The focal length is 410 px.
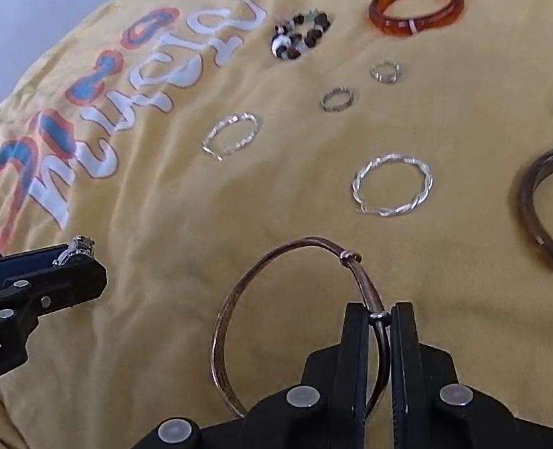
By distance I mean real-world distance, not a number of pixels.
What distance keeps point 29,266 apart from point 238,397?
119 millimetres

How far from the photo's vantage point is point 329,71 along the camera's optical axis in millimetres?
268

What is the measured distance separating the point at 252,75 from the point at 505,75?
182 mm

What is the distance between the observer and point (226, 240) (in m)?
0.208

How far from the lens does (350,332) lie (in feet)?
0.334

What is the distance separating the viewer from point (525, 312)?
0.133 metres

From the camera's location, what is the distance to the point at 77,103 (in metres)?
0.383

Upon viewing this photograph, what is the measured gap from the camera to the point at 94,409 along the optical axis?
0.177 m

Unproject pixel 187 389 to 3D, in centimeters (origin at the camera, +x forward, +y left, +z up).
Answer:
(16.7, 4.1, -7.0)

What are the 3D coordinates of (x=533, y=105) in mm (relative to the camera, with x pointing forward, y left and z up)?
(186, -137, 66)

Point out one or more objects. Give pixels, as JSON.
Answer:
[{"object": "beaded bracelet", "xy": [300, 34]}, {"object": "amber bangle", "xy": [415, 9]}, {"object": "thin wire bangle", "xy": [288, 322]}]

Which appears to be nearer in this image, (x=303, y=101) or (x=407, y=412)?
(x=407, y=412)

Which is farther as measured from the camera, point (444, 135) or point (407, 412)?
point (444, 135)

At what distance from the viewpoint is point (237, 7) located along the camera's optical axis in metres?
0.378

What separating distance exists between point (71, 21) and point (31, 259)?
1.477m

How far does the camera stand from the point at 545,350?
12.2 centimetres

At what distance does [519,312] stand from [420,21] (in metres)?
0.217
